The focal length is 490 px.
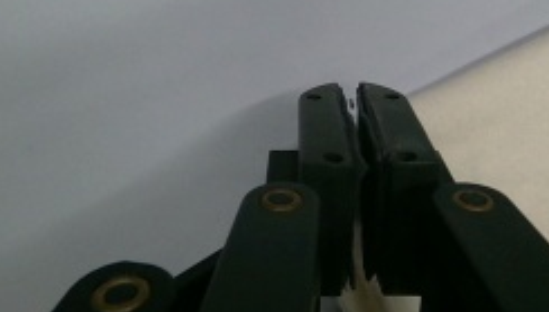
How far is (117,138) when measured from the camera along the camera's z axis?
0.346 feet

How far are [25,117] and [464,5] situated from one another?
0.108 m

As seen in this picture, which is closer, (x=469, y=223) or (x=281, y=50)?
(x=469, y=223)

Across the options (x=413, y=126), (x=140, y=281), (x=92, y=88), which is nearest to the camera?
(x=140, y=281)

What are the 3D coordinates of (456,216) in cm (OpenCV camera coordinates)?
(2.6, 0.9, 6.9)

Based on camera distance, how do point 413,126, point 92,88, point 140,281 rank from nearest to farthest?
1. point 140,281
2. point 413,126
3. point 92,88

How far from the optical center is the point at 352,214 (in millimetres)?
80

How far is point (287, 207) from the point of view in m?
0.073

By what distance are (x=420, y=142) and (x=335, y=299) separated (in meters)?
0.031

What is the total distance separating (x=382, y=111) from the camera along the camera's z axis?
3.54 inches

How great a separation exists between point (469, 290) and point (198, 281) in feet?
0.121

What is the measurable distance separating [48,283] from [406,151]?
0.072m

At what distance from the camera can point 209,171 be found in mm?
106

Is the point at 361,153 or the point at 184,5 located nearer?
the point at 361,153

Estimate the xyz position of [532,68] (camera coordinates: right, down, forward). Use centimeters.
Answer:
(6.6, -2.2, 11.9)

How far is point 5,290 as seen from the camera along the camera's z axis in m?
0.097

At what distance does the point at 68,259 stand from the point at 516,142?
102 mm

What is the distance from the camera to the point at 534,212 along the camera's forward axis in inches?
4.32

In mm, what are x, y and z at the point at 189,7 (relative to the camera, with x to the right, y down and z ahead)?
(-20, -35, 114)

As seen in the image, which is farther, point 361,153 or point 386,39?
point 386,39

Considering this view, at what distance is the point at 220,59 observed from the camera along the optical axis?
11.2 cm

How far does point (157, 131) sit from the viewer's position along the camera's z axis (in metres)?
0.107

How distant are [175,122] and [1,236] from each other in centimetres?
4.0
